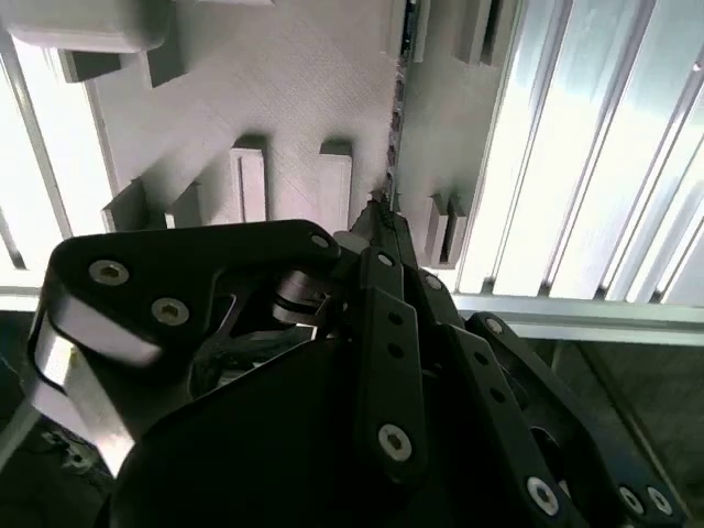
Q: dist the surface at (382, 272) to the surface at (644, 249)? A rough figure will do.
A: About 0.24 metres.
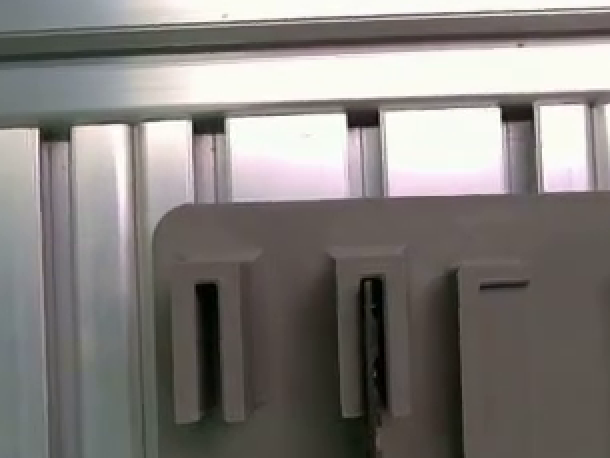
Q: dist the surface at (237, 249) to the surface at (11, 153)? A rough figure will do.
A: About 0.06 metres.
